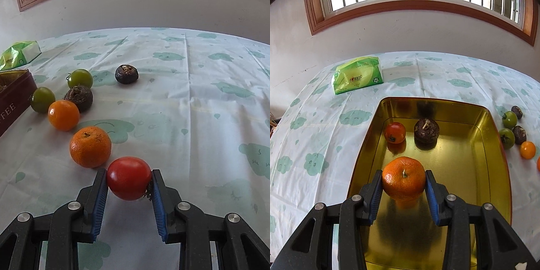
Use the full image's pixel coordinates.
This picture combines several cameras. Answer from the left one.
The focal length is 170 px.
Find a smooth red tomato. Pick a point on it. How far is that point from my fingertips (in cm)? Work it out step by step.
Where the fingertips would meet: at (129, 176), depth ~ 12.9 cm
Smooth red tomato: at (129, 178), depth ~ 10.3 cm
Forward = object depth - fingertip depth = 10.3 - 12.9 = -2.6 cm
Right of the fingertips ~ 0.0 cm
Down from the fingertips ~ -0.6 cm
Total distance = sqrt(forward**2 + right**2 + down**2) = sqrt((-2.6)**2 + 0.0**2 + (-0.6)**2) = 2.7 cm
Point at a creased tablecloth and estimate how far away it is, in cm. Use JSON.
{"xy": [223, 120], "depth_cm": 17.5}
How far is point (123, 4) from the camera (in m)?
0.64
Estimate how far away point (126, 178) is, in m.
0.10
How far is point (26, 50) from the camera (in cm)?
40.8
